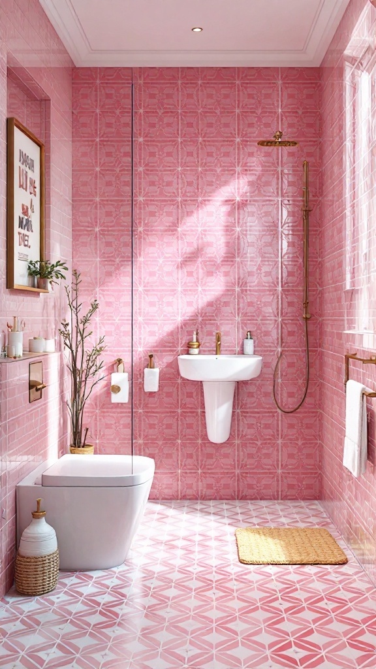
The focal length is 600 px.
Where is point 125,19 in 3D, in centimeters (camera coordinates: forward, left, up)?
(332, 34, 174)

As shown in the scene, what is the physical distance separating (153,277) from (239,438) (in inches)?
46.3

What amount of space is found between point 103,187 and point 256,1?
1.39 metres

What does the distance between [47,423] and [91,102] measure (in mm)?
1507

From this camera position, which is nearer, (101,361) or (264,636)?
(264,636)

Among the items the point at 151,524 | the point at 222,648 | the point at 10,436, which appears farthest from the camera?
the point at 151,524

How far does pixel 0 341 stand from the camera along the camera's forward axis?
2482 millimetres

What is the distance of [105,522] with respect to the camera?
2.70m

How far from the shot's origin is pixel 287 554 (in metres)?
2.97

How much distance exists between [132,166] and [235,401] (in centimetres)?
175

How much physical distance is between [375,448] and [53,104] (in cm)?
224

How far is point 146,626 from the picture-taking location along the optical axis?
2275mm

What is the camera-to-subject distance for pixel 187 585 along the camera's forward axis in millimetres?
2654

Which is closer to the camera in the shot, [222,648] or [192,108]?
[222,648]

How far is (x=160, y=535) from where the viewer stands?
3.27m

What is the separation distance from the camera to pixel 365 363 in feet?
8.85

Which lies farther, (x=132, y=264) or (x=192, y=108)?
(x=192, y=108)

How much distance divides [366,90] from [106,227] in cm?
135

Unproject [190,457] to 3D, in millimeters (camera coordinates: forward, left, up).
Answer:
(3875, -19, -793)

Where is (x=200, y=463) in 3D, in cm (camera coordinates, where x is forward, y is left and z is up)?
(388, -8, -83)

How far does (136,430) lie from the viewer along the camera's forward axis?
12.7 ft

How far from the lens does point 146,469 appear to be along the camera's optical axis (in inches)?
111

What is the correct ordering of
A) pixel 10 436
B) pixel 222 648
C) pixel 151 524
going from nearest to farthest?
pixel 222 648
pixel 10 436
pixel 151 524
